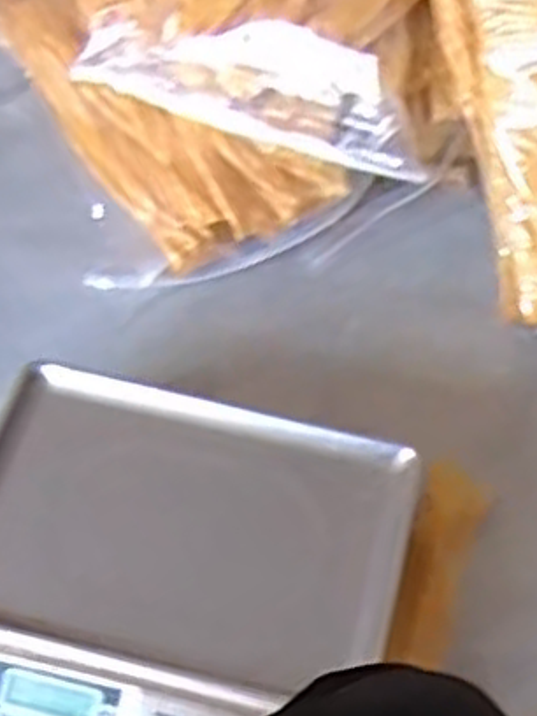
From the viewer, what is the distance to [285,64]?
3.461 ft

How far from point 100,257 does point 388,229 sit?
302 millimetres

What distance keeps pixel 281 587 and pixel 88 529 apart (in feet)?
0.502

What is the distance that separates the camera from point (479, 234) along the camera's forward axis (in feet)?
4.035

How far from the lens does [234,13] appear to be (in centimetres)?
105.9

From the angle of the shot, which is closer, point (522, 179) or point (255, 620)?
point (255, 620)

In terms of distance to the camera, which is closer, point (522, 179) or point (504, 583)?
point (504, 583)

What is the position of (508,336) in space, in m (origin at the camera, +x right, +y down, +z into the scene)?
(0.234, -0.020, 1.090)

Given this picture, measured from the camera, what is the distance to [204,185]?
1.099 metres

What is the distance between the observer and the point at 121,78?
112.3 centimetres

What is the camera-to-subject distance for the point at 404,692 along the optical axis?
418mm

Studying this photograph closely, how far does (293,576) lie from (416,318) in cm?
38.9

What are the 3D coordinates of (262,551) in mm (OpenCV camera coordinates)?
(-5, 146, 824)

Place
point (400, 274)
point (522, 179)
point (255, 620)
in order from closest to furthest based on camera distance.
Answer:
point (255, 620)
point (522, 179)
point (400, 274)

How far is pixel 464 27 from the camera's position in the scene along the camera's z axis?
104.6cm

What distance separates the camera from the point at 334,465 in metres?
0.871

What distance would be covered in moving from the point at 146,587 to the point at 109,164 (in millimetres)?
489

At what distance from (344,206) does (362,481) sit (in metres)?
0.378

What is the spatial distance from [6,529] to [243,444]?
0.196 m

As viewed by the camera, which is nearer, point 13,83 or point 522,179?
point 522,179

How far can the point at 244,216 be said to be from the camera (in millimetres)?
1095

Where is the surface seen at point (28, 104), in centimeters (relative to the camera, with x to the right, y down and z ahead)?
(-25.9, -27.0, 125.6)

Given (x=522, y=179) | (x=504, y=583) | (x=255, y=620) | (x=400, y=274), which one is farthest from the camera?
(x=400, y=274)
